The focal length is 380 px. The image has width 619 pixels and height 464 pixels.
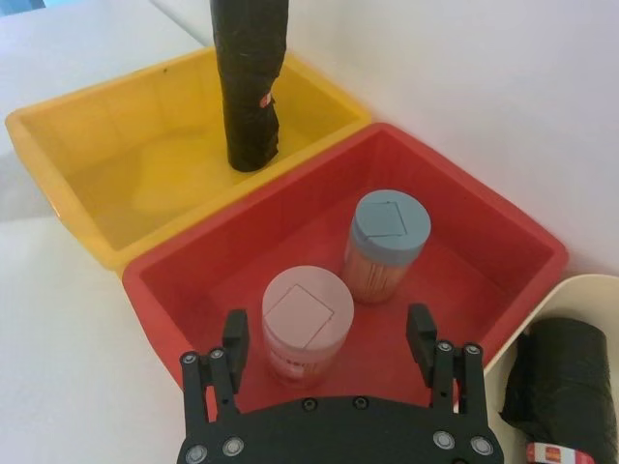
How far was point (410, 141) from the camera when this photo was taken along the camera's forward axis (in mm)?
311

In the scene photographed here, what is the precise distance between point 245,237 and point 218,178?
100 mm

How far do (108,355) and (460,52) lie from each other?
12.95 inches

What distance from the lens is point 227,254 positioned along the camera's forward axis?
27.1 centimetres

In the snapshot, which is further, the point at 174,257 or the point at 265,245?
the point at 265,245

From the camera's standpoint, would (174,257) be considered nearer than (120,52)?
Yes

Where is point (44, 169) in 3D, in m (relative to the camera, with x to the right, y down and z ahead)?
(-0.181, -0.043, 0.255)

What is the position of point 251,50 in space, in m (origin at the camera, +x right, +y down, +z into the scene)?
(-0.040, -0.122, 0.253)

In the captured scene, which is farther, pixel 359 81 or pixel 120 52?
pixel 120 52

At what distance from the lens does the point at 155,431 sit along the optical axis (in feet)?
0.80

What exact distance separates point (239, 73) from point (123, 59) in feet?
0.83

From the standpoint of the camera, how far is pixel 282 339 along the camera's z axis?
19.1cm

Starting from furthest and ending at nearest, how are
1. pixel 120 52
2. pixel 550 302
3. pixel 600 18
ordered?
1. pixel 120 52
2. pixel 550 302
3. pixel 600 18

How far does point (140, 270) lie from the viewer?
0.720 ft

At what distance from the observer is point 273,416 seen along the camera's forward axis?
10.9cm

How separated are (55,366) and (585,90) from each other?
0.38 meters

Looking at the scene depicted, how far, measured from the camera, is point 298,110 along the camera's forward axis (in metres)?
0.38

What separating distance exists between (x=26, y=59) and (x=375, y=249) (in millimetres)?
454

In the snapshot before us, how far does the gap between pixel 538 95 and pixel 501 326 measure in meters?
0.15

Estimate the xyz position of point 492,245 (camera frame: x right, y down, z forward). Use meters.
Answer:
(0.140, 0.010, 0.292)

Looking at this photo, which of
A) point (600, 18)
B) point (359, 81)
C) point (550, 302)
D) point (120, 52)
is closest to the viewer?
point (600, 18)

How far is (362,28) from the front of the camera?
0.32m

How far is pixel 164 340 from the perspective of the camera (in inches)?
7.84
